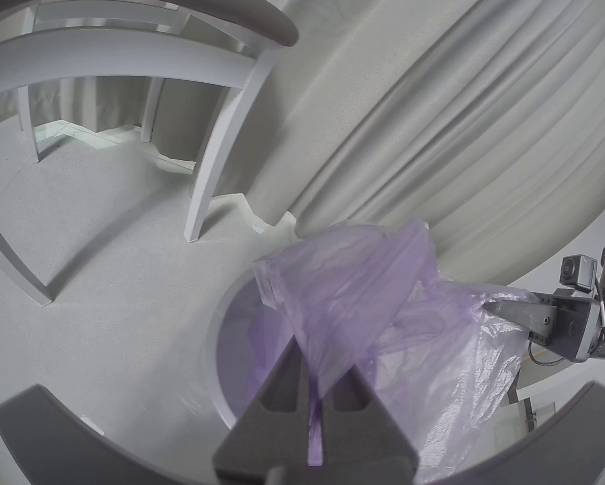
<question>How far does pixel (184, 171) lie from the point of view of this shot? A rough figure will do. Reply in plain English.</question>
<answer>From the viewpoint of this photo, pixel (184, 171) is 0.53 m away.</answer>
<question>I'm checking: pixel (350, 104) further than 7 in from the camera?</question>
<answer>yes</answer>
